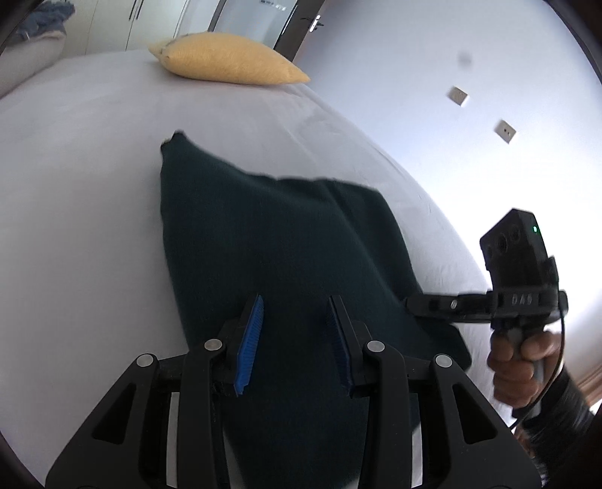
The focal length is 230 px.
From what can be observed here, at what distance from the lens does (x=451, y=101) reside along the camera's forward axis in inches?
41.58

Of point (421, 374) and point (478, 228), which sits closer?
point (421, 374)

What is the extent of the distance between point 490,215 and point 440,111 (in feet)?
2.473

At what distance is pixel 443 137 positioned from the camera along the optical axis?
1.194m

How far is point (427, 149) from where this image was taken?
1310 mm

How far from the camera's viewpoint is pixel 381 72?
1.404m

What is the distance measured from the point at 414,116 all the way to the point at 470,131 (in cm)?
43.6

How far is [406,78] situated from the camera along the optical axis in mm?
1257

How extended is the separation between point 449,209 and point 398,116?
77.7 centimetres

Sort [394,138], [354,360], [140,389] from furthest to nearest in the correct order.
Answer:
1. [394,138]
2. [354,360]
3. [140,389]

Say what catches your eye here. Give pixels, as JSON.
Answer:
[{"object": "dark green garment", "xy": [278, 241]}, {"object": "white bed", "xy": [75, 188]}, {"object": "yellow pillow", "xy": [229, 60]}]

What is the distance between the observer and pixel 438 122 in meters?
1.183

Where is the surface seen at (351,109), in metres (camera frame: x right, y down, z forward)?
(0.501, -1.164, 1.744)

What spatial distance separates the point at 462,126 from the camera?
3.463ft

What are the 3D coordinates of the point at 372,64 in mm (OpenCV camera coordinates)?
(657, -1498, 1435)

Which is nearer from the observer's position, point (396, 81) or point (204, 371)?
point (204, 371)

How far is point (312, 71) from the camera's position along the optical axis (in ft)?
6.458
